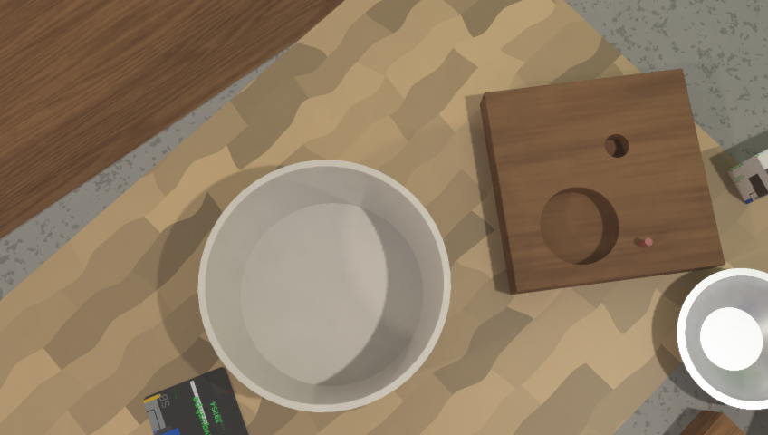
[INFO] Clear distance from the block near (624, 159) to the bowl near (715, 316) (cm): 0.3 cm
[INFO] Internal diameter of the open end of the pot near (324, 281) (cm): 13.2 cm
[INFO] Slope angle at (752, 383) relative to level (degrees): 41 deg
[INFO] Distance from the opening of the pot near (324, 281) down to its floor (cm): 6.2 cm
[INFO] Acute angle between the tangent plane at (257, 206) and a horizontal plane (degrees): 84 deg
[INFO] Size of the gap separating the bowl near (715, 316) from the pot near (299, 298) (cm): 14.4 cm
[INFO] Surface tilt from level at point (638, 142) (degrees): 0 deg
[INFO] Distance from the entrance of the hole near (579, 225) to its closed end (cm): 1.6 cm
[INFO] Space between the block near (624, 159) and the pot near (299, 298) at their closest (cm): 4.6 cm
